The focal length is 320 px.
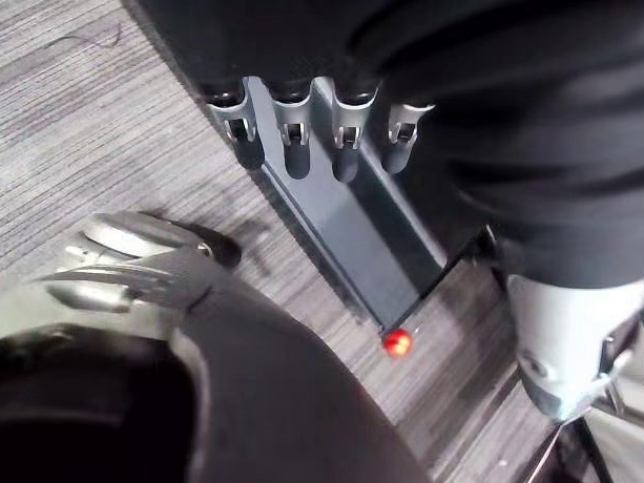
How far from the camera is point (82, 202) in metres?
0.492

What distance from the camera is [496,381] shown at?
2.736 ft

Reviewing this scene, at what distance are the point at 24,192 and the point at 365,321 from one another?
0.610 meters

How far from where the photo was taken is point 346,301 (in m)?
0.673

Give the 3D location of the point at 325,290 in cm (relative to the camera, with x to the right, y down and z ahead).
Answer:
(0.8, 10.1, 65.8)

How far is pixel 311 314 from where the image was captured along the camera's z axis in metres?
0.646

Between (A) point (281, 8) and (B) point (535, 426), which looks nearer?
(A) point (281, 8)

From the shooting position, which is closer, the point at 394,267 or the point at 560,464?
the point at 394,267

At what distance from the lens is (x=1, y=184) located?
45.6cm

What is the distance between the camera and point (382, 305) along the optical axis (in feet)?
1.784

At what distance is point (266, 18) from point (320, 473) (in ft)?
0.342

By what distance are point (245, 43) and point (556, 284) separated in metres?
0.102

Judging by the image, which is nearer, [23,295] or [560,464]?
[23,295]

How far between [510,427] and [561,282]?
102.1 centimetres

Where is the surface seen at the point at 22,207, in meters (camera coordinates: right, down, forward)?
(-0.418, -0.047, 0.465)

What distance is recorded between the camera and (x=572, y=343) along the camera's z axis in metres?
0.107

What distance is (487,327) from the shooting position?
82.3 cm

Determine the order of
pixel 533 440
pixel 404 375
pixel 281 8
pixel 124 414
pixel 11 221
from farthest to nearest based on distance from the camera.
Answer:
1. pixel 533 440
2. pixel 404 375
3. pixel 11 221
4. pixel 124 414
5. pixel 281 8

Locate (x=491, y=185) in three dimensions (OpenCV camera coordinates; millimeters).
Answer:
(38, -13, 71)

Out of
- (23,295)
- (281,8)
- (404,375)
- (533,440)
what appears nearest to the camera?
(281,8)

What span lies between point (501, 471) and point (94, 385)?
1.090m

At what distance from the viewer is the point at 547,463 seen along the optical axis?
909 millimetres

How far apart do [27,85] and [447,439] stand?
1055mm
